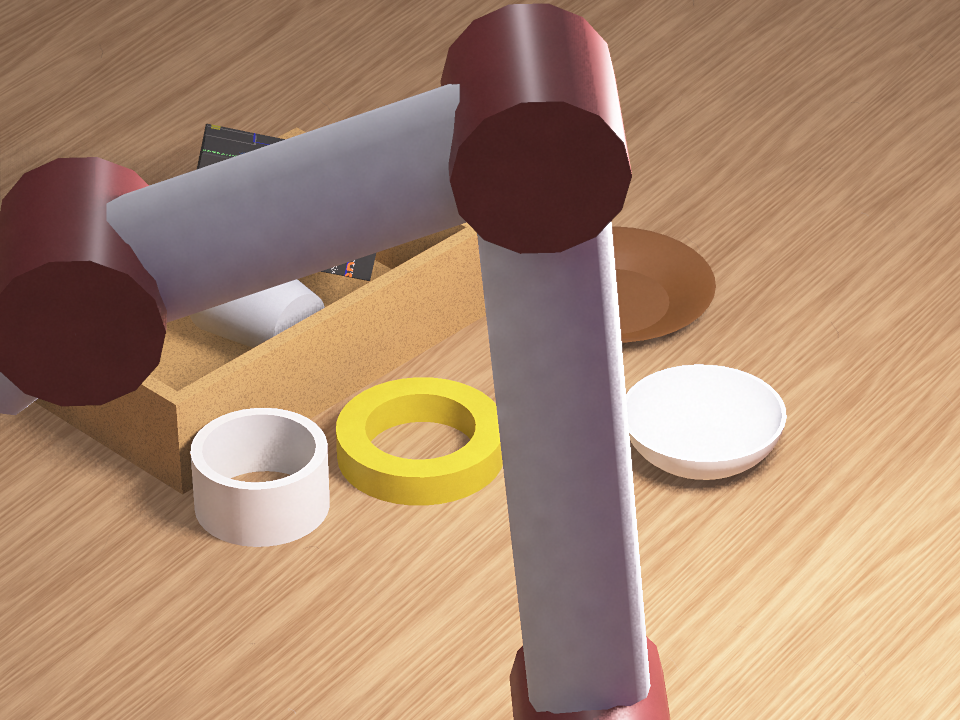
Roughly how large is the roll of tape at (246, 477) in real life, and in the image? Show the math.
Actual span ≈ 9.0 cm
Edge pixels: (193, 480), (328, 474)
Span in pixels = √((328 − 193)² + (480 − 474)²) = 135 px
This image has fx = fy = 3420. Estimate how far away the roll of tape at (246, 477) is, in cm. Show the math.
Distance = focal length × actual span / span in pixels = 3420 × 9.0 / 135 = 228.0 cm
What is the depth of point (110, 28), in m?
2.85
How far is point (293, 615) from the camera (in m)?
2.22
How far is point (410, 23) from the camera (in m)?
2.85
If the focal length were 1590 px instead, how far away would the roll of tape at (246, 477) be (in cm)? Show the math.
Distance = focal length × actual span / span in pixels = 1590 × 9.0 / 135 = 106.0 cm
